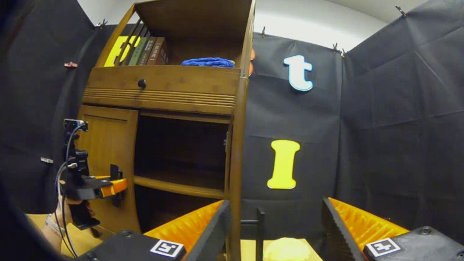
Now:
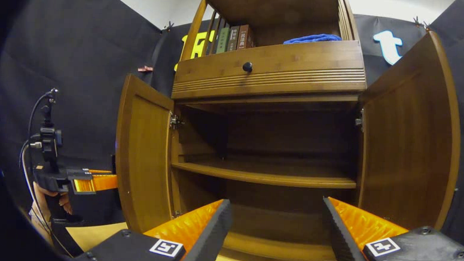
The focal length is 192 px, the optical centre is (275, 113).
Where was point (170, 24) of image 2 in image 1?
[104, 22]
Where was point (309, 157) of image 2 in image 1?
[200, 169]
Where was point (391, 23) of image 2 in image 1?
[307, 48]
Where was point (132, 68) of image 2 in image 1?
[60, 63]
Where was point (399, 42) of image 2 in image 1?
[308, 67]
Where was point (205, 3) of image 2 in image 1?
[132, 11]
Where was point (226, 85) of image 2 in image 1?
[124, 97]
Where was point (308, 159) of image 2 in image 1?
[200, 171]
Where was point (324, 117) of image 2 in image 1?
[217, 133]
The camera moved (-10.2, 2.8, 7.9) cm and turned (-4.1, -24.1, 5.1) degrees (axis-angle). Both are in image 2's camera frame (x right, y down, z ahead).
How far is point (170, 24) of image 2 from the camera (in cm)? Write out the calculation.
In image 1: (104, 22)
Lens distortion: too large to triangulate
Depth by eye ~ 123.8 cm
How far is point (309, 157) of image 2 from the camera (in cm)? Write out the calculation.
In image 1: (200, 169)
Lens distortion: too large to triangulate
Depth by eye ~ 78.0 cm
